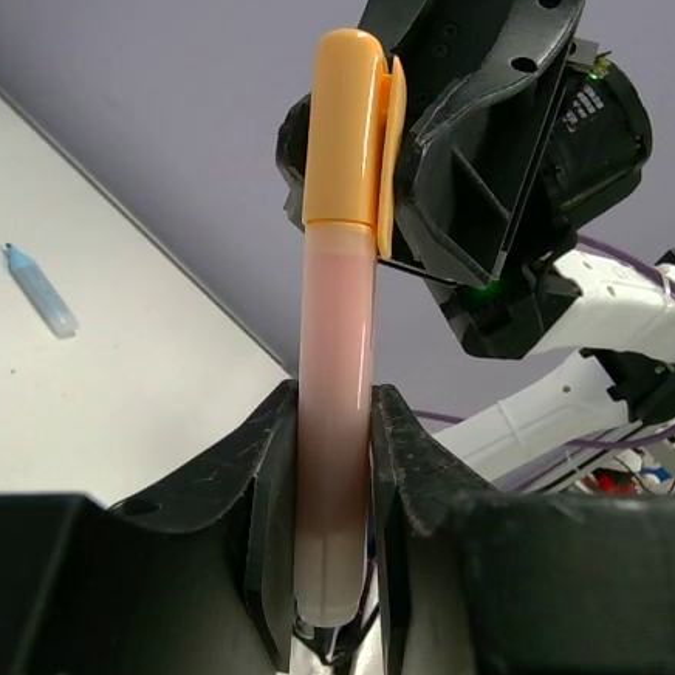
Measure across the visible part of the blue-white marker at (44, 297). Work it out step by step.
Physical span ≈ 10.7 cm
Edge pixels: (6, 245), (72, 335)
Apparent span = √((72 − 6)² + (335 − 245)²) = 112 px
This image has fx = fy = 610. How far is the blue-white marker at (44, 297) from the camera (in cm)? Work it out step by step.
Depth = focal length × physical span / apparent span = 610 × 10.7 / 112 = 58.3 cm
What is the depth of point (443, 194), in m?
0.15
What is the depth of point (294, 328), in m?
0.85
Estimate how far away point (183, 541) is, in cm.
4.4
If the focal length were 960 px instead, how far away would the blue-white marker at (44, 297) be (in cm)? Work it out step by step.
Depth = focal length × physical span / apparent span = 960 × 10.7 / 112 = 91.7 cm
